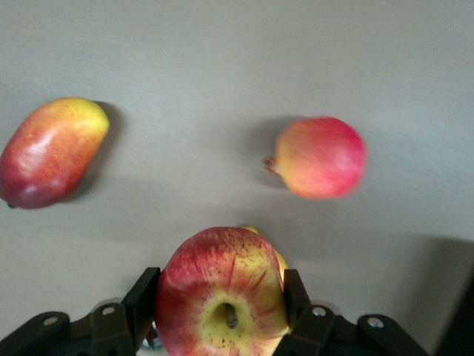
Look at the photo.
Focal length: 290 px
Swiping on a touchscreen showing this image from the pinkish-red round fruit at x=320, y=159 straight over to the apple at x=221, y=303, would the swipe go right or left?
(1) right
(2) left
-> (2) left
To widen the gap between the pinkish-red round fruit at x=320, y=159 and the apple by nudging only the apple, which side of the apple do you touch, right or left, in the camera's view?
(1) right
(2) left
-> (1) right
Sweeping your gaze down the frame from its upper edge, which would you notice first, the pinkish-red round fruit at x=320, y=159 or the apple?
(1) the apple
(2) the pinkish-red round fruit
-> (2) the pinkish-red round fruit
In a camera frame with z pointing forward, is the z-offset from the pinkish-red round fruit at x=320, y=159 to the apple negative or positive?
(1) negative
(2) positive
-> (1) negative
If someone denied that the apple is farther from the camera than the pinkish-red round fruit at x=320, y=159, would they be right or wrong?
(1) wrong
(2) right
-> (2) right
